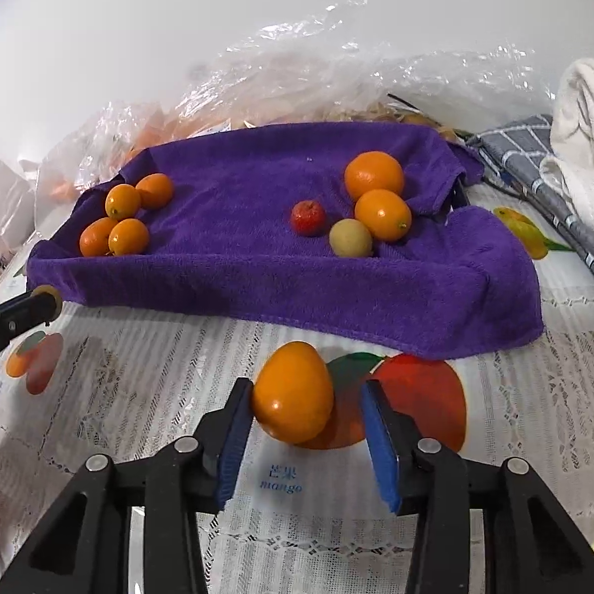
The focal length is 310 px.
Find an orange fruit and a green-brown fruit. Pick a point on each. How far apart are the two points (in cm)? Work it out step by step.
Orange fruit: at (293, 391), depth ~ 10.5 cm
Green-brown fruit: at (350, 238), depth ~ 16.1 cm
Gap across the image ~ 7.3 cm
Depth gap = 16.1 - 10.5 = 5.6 cm
Total distance = sqrt(gap across the image**2 + depth gap**2) = sqrt(7.3**2 + 5.6**2) = 9.2 cm
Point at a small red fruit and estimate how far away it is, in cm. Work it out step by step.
Pixel: (308, 217)
Edge pixels: (290, 218), (326, 218)
Size in the image = 326 - 290 = 36 px
Actual size ~ 2.3 cm
Distance from the camera = focal length * actual size / size in the image = 310 * 2.3 / 36 = 19.8 cm
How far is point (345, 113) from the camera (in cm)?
25.9
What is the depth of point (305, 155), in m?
0.271
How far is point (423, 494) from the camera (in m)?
0.062
